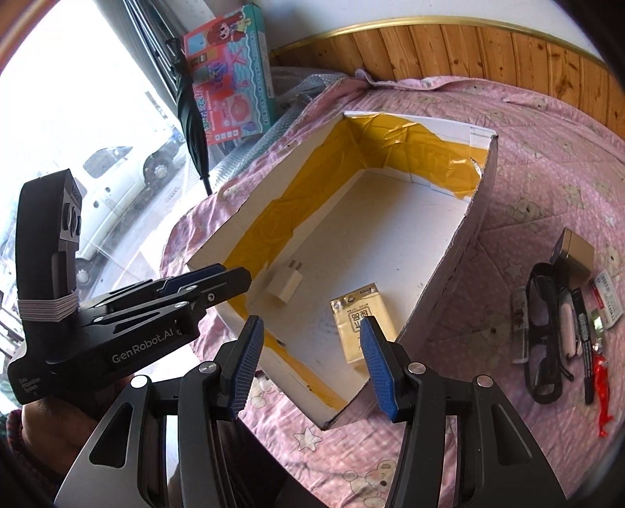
Prompt: Estimate the distance that separates the white charger plug seen at [285, 283] and the toy washing-machine box seen at [234, 78]. Use inches.
Response: 27 inches.

Prompt: how far away is the surface at [386, 438] from the white cardboard box seen at [441, 270]
Use inches.
Response: 7 inches.

Prompt: Estimate the distance that separates the surface at [497, 131] and the surface at [175, 270]. Use inches.
Response: 29 inches.

Prompt: What's the camera depth reading for the surface at [386, 438] (inches)?
Response: 7 inches.

Prompt: Compute the depth of the white cardboard box seen at [441, 270] in camera coordinates. Use inches.
Response: 5 inches.

